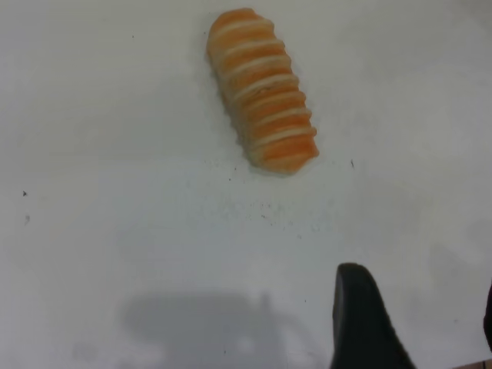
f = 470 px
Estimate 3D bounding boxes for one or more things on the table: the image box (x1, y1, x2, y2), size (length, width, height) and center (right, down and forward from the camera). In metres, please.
1. orange ridged bread roll: [207, 8, 318, 174], [0.144, 0.061, 0.042], [0.012, -0.077, 0.399] m

